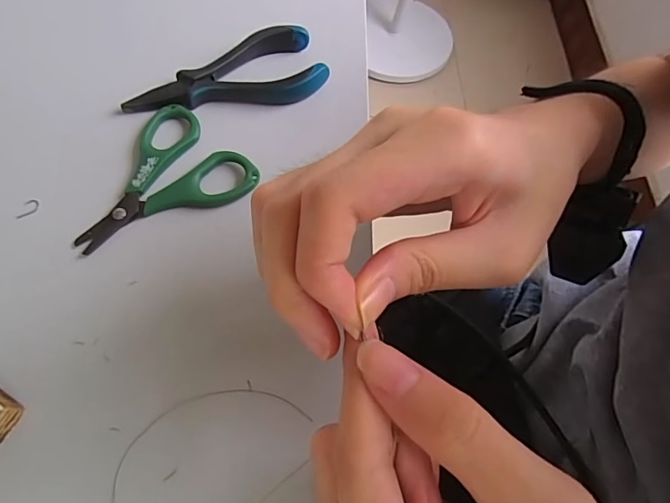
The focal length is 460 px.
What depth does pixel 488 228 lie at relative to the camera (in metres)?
0.152

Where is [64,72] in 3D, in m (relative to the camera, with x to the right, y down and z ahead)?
(-0.349, -0.230, 0.527)

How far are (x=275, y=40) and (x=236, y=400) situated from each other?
210 millimetres

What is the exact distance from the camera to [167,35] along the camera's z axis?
517 millimetres

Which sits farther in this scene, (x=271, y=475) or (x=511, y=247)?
(x=271, y=475)

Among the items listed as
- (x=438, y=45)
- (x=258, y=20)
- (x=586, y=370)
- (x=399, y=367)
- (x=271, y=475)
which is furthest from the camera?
(x=438, y=45)

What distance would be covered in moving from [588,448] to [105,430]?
0.267 metres

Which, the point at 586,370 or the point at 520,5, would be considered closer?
the point at 586,370

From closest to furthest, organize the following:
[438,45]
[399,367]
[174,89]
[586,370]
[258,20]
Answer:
[399,367] < [174,89] < [586,370] < [258,20] < [438,45]

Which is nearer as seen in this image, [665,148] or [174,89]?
[174,89]

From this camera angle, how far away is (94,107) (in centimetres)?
56.9

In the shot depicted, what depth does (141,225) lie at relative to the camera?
8.99 inches

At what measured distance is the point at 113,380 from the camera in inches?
7.88

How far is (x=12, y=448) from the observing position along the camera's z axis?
0.607 ft

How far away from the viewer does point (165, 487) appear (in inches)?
7.47

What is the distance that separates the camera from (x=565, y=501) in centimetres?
12.1

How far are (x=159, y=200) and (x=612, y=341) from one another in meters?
0.269

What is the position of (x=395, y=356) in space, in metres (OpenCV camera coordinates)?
(0.016, 0.029, 0.136)

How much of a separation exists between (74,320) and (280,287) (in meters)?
0.131

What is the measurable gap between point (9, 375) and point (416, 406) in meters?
0.183

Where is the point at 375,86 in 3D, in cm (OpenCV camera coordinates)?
(10.9, -48.2, 129.9)

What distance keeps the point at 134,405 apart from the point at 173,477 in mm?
34

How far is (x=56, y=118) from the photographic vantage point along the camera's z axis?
1.816 feet
